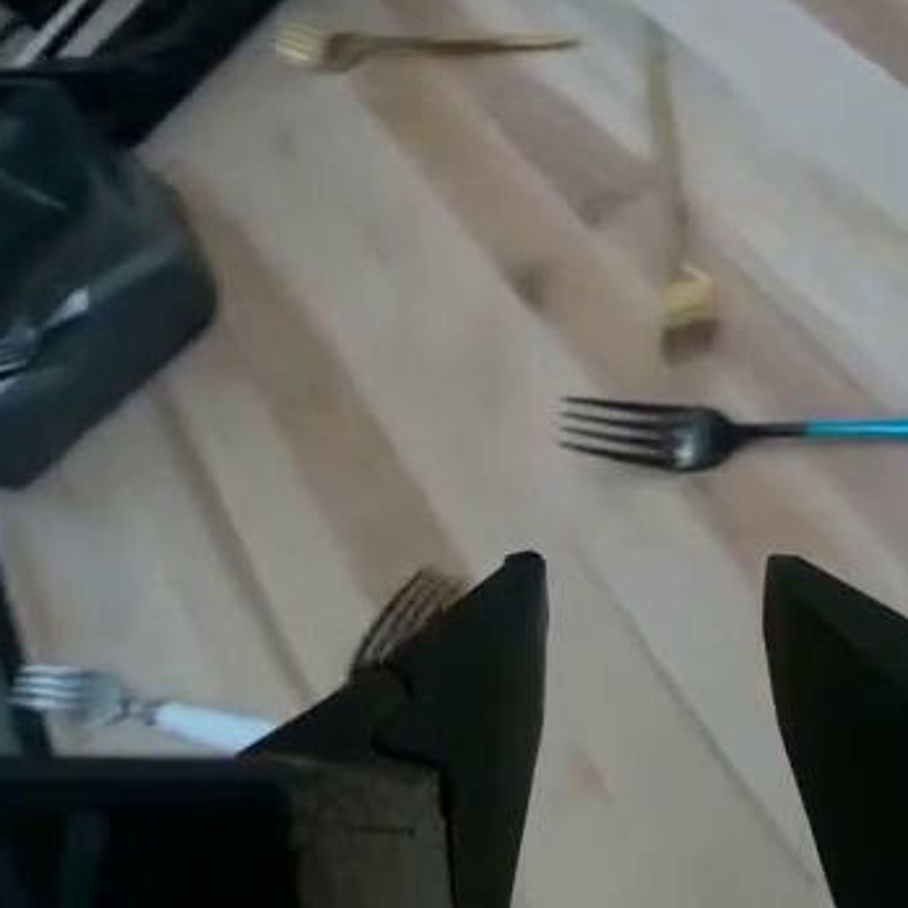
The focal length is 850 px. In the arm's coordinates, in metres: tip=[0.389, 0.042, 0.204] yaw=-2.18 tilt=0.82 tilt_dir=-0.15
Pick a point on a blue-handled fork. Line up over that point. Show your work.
Blue-handled fork: pixel (878, 433)
Going straight down, the gripper lands at: (875, 697)
Gap right in the image: about 0.011 m
Gap up in the image: about 0.091 m
Image right, in the arm's axes = (cos(yaw), sin(yaw)) = (cos(-2.18), sin(-2.18)) = (-0.572, -0.820)
Image up, in the arm's axes = (-sin(yaw), cos(yaw)) = (0.820, -0.572)
Move = gap right * image right + gap up * image up = 0.011 * (-0.572, -0.820) + 0.091 * (0.820, -0.572) = (0.068, -0.061) m
New position = tip + move = (0.389, 0.042) + (0.068, -0.061) = (0.457, -0.019) m
Length of the move = sqrt(0.068^2 + (-0.061)^2) = 0.091 m
Lined up to begin with (within 0.02 m)? 0.091 >= 0.02, so no
